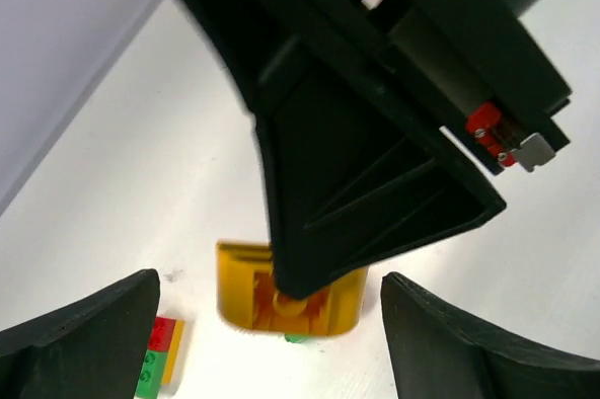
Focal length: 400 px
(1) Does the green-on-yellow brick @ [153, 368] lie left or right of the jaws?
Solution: Confirmed: left.
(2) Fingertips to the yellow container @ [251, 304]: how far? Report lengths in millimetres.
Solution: The fingertips are 11 millimetres from the yellow container @ [251, 304].
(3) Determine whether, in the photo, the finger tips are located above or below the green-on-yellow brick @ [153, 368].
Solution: The finger tips appear above the green-on-yellow brick @ [153, 368] in the photo.
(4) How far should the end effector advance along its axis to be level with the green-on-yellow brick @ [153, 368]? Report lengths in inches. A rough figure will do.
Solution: 2 inches in the pointing direction.
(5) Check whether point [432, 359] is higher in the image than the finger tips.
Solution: No.
